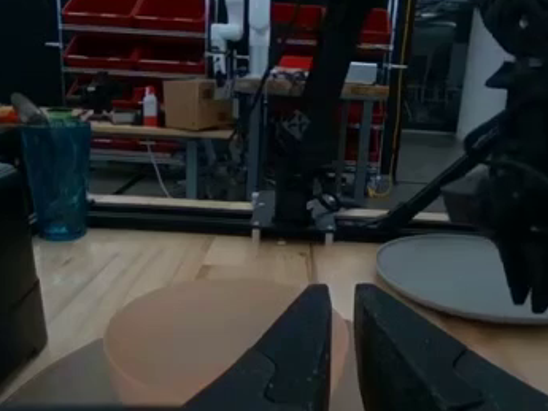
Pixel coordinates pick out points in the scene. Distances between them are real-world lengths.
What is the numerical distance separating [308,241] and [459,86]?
5244mm

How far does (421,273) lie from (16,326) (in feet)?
1.516

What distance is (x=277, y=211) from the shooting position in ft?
2.528

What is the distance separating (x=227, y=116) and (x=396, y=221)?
233.3cm

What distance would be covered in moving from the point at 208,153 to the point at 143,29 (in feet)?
6.342

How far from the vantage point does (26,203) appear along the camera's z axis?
0.444 m

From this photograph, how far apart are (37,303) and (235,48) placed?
2.515 metres

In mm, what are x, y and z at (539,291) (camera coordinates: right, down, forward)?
(237, 77, 442)

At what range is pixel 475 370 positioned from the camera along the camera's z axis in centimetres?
6.6

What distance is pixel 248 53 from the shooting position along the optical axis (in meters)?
2.758

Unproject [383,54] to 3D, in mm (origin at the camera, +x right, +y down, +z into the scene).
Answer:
(978, -1340, 4568)

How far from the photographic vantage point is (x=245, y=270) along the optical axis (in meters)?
0.656

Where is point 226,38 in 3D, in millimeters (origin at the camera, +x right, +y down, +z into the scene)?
(-247, -874, 2749)

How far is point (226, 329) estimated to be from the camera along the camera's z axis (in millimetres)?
444

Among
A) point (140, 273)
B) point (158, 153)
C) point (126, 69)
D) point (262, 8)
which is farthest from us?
point (126, 69)

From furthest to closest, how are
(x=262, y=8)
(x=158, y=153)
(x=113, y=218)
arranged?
(x=158, y=153) > (x=262, y=8) > (x=113, y=218)

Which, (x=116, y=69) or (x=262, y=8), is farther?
(x=116, y=69)

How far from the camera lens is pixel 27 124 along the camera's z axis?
0.692 meters

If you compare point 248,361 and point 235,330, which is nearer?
point 248,361

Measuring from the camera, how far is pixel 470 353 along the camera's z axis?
0.072m

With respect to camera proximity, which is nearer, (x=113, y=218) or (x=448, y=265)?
(x=448, y=265)

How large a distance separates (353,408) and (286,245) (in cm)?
37.6

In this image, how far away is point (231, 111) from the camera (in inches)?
118.18
